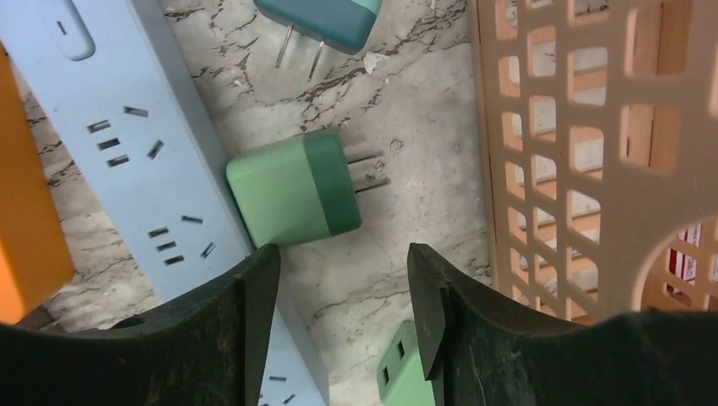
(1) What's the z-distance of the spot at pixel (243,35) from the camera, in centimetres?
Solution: 14.6 centimetres
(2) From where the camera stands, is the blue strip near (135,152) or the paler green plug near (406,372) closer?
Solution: the blue strip
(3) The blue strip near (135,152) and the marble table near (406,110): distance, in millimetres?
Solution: 108 millimetres
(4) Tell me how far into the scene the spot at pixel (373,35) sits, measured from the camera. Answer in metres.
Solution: 0.151 metres
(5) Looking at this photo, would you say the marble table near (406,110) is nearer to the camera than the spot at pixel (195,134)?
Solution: no
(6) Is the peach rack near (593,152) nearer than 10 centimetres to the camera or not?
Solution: no
